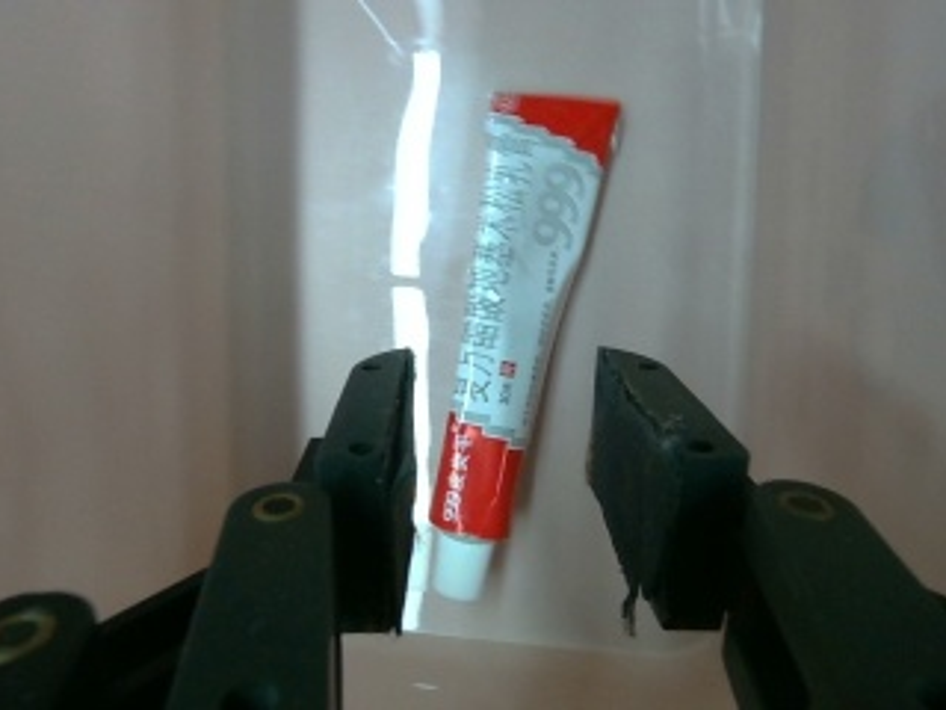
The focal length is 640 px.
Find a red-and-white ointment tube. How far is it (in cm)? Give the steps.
Position in the image: (548, 131)
Edge pixels: (436, 588), (559, 97)
Size in the image = √((559 - 436)² + (588 - 97)²) = 506 px
True size ≈ 13.9 cm
Distance = focal length · true size / size in the image = 640 · 13.9 / 506 = 17.6 cm
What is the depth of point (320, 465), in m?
0.072
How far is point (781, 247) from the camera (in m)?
0.164
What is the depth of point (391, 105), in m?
0.181
